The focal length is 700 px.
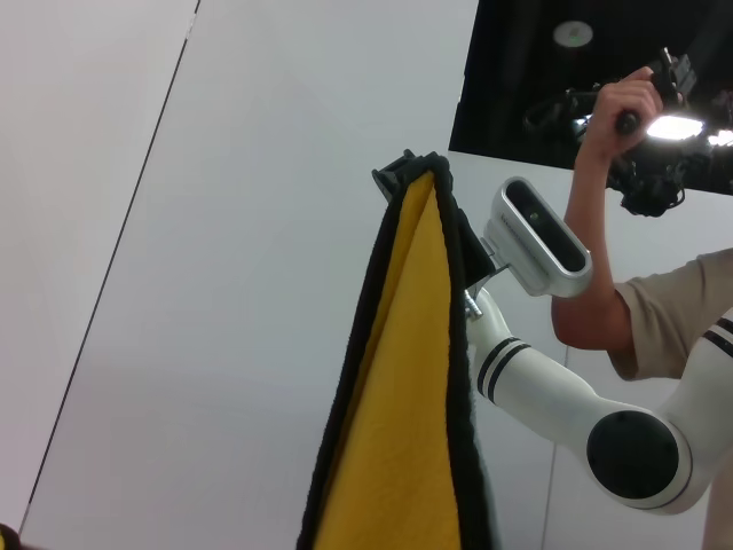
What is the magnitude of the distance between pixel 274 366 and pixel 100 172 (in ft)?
1.031

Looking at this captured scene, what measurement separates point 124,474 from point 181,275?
0.251 meters

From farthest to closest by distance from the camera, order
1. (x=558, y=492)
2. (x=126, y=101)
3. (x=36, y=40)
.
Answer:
(x=558, y=492) → (x=126, y=101) → (x=36, y=40)

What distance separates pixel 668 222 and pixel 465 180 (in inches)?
18.20

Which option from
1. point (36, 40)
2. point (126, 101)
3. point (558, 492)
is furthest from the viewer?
point (558, 492)

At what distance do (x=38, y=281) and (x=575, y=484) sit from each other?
114.9 centimetres

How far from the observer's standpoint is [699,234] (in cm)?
156.4

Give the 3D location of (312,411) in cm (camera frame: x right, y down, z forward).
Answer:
(-5.8, 16.7, 87.1)

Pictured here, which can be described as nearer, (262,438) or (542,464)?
(262,438)

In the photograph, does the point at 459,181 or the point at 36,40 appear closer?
the point at 36,40

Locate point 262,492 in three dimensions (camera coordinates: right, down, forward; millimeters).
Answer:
(-115, 256, 838)

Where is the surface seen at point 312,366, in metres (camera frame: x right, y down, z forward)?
(-0.060, 0.112, 0.887)

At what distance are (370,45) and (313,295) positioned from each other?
1.278 feet

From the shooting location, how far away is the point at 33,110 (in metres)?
0.703

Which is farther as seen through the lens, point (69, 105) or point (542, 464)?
point (542, 464)

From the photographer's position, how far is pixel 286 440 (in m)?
0.858

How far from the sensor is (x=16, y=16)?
66.3 cm

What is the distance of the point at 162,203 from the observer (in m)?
0.922

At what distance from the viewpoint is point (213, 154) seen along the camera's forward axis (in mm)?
951

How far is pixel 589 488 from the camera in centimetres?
146.2

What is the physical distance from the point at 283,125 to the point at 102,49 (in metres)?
0.258

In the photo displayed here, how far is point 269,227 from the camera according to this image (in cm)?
93.2

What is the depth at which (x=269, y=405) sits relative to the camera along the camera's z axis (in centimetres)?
86.7
